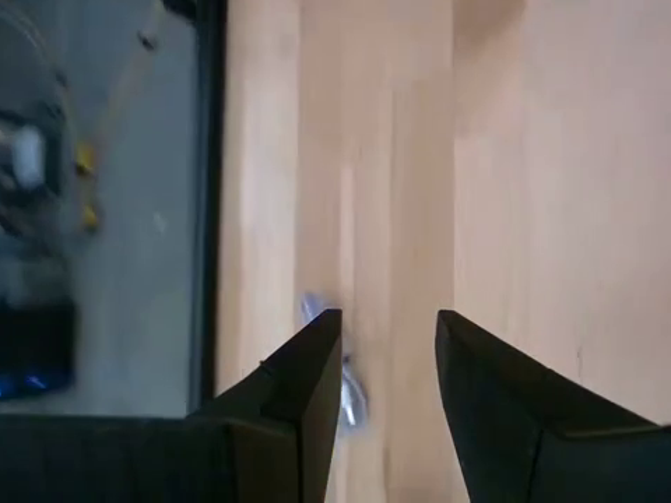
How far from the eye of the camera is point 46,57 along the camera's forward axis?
3161 mm

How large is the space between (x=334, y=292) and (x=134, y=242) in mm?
2147

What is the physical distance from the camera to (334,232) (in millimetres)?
359

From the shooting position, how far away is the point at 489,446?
74 millimetres

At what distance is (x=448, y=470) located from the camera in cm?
28.8

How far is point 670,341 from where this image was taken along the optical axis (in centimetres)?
22.0

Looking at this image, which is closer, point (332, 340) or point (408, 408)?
point (332, 340)

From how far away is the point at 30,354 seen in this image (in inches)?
95.45

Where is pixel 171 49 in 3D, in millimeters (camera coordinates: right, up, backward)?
(-754, 928, -2095)

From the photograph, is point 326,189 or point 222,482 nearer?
point 222,482

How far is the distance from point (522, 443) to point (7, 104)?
4145mm

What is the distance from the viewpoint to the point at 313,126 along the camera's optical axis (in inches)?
14.93

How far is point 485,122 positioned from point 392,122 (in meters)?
0.071

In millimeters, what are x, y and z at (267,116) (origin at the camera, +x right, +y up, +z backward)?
(-62, 123, -416)

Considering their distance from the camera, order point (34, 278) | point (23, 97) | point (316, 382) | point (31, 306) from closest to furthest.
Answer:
point (316, 382) → point (31, 306) → point (34, 278) → point (23, 97)

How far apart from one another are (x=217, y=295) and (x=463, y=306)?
25.3cm

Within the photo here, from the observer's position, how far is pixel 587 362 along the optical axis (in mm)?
242
